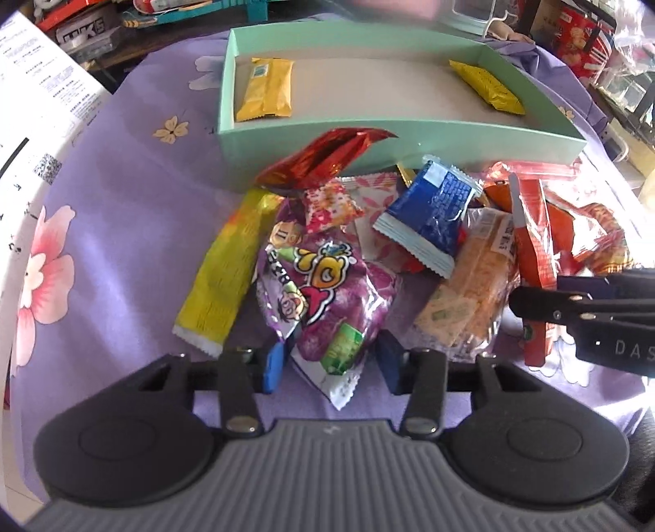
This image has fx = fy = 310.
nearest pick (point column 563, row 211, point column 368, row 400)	Point column 368, row 400
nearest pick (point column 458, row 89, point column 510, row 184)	Point column 510, row 184
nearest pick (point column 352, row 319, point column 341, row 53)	Point column 352, row 319
